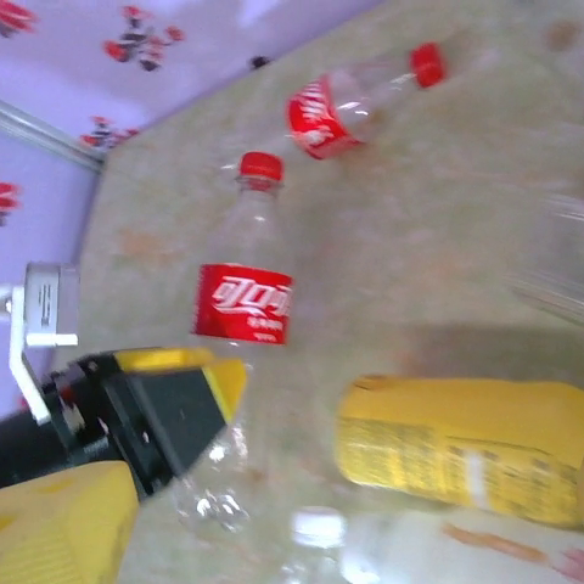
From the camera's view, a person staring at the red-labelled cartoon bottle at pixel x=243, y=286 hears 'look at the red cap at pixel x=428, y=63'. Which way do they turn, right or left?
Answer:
right
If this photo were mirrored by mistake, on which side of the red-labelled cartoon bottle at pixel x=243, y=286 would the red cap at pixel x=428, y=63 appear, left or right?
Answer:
left
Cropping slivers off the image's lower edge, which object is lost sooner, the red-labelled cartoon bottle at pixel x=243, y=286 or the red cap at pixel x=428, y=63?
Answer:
the red-labelled cartoon bottle
